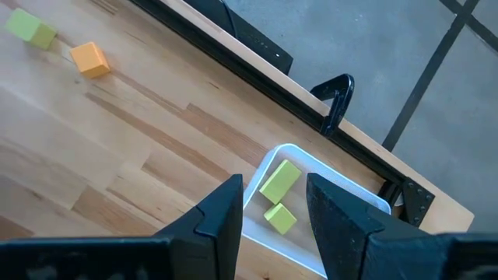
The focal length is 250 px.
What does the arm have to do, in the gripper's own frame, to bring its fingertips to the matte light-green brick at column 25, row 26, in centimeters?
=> 27.7 centimeters to the left / 7.8 centimeters up / 22.4 centimeters forward
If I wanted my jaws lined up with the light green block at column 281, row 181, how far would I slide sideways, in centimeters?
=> 2.9 centimeters to the right
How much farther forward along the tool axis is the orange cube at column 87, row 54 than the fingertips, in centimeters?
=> 22.7 centimeters
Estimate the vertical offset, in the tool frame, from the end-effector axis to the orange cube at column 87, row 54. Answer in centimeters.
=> 4.7 centimeters up
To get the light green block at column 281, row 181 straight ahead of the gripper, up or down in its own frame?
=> down
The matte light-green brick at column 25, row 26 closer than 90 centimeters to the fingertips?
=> yep
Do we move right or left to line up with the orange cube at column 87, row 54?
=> left
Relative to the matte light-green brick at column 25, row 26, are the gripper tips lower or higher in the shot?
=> lower
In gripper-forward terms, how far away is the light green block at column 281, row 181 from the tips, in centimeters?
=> 22.7 centimeters
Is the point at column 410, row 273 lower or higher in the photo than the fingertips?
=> lower
